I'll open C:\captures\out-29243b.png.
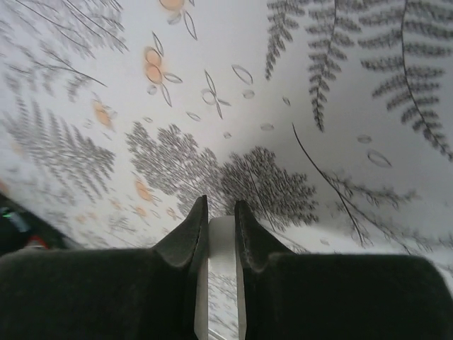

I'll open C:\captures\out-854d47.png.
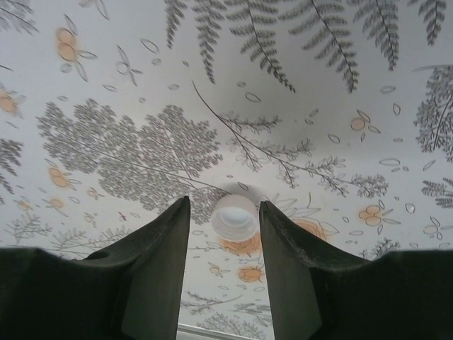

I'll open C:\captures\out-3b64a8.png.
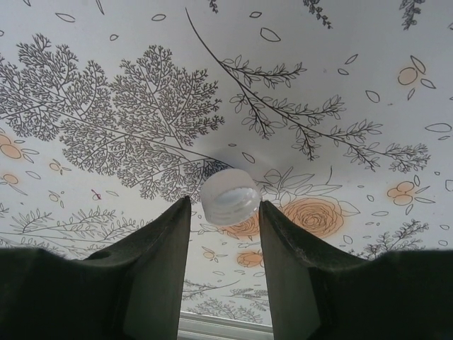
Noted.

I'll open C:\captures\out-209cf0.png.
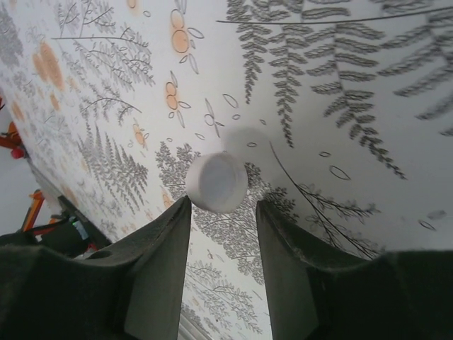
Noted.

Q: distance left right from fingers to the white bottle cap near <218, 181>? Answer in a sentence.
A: It comes to 0.3 cm left.
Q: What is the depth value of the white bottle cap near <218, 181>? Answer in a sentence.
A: I'd estimate 13.9 cm.
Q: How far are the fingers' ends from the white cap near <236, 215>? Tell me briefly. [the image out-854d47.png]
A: About 4.4 cm straight-line.
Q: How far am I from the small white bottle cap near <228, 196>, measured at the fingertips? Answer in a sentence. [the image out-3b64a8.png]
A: The small white bottle cap near <228, 196> is 1.1 cm away.
